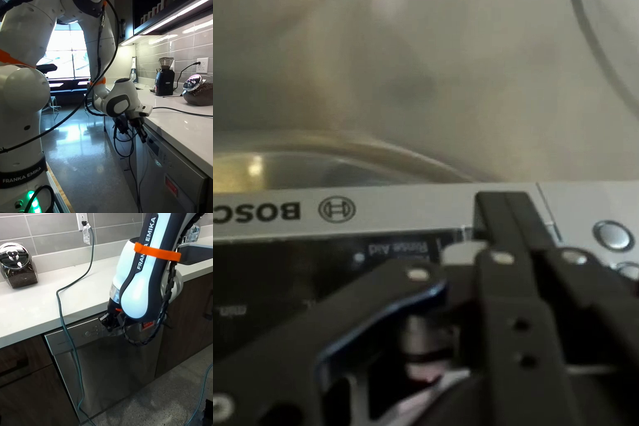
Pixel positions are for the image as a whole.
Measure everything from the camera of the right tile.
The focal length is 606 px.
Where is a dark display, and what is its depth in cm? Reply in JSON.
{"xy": [237, 314], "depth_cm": 16.6}
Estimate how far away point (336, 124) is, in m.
0.261
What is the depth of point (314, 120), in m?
0.263
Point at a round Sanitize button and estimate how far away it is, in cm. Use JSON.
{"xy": [613, 236], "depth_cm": 19.6}
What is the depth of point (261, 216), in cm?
18.8
